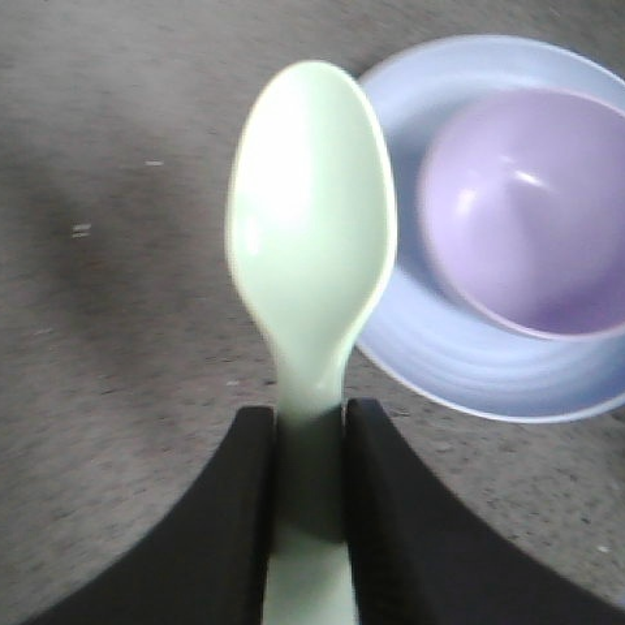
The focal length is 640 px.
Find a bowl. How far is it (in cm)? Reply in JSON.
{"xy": [556, 207], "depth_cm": 35.5}
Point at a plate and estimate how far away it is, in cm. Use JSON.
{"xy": [474, 367], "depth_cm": 31.5}
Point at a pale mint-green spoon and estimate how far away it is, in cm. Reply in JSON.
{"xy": [310, 224], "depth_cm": 14.3}
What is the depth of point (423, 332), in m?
0.32
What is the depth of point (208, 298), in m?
0.34
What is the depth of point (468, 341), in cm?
32.0
